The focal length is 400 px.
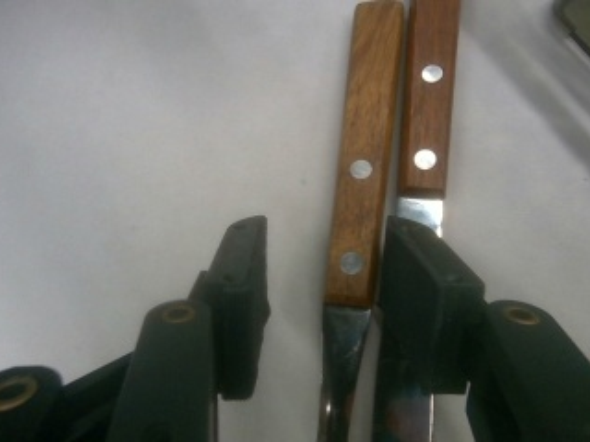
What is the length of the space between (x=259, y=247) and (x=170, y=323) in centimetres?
2.8

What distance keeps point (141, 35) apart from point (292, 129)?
0.233ft

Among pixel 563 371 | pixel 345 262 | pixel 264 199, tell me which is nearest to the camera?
pixel 563 371

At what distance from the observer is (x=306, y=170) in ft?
0.418

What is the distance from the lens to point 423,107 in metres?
0.117

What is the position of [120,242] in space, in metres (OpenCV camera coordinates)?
(-0.056, 0.007, 0.128)

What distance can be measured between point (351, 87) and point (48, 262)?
11.1cm

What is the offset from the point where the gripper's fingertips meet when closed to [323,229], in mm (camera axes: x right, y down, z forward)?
(2, -4, 10)

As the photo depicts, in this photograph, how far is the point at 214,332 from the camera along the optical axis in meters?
0.070

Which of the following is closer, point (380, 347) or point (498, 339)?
point (498, 339)

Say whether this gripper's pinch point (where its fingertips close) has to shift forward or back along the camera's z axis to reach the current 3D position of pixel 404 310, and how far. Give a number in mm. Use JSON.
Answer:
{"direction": "back", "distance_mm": 31}

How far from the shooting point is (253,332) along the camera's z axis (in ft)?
0.237

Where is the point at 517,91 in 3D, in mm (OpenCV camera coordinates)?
(70, -41, 126)

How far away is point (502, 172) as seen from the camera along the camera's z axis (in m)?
0.120

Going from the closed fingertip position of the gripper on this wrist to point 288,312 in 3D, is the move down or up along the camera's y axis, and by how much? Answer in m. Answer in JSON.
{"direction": "down", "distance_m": 0.020}

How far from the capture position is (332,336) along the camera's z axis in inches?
4.13

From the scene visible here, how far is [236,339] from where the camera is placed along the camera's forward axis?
2.79 inches

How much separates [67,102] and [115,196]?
44mm

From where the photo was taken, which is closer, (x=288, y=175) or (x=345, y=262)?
(x=345, y=262)

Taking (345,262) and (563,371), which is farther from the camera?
(345,262)

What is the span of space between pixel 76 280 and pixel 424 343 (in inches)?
4.24

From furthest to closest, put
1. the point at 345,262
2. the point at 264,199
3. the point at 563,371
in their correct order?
the point at 264,199, the point at 345,262, the point at 563,371

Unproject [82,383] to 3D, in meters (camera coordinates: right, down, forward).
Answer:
(-0.033, 0.025, 0.061)

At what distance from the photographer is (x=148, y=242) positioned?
0.127m

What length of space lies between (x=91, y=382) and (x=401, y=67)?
11.7 centimetres

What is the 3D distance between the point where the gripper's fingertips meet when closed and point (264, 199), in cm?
2.6

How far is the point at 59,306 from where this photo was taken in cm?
12.5
